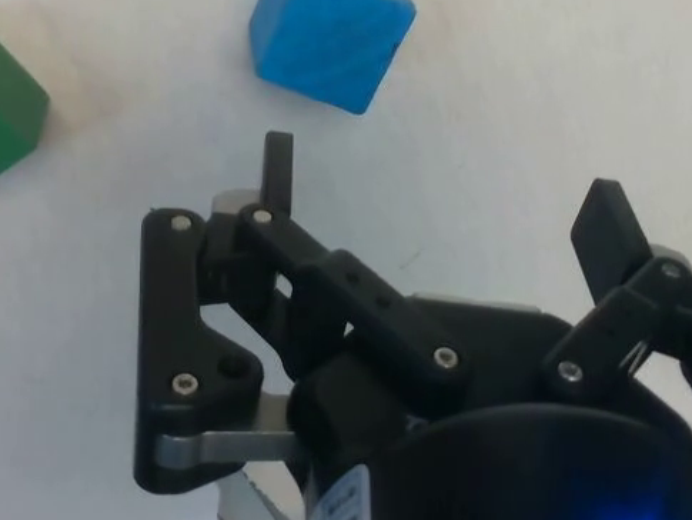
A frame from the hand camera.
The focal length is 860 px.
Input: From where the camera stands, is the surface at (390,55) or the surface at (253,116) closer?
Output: surface at (390,55)
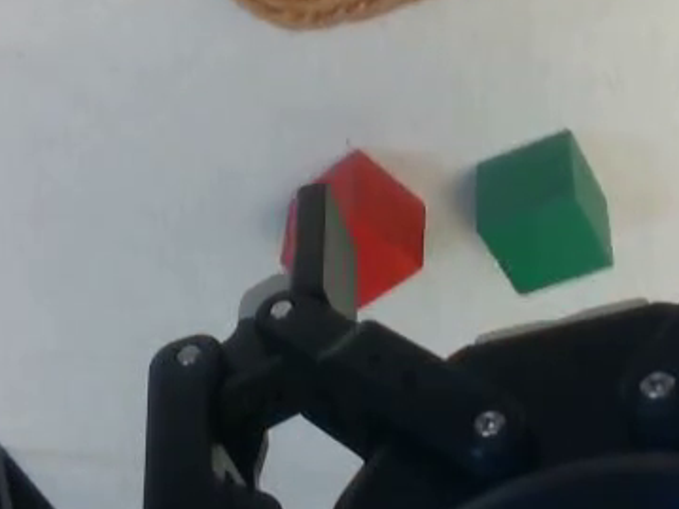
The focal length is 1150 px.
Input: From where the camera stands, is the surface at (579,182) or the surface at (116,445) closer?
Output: surface at (579,182)
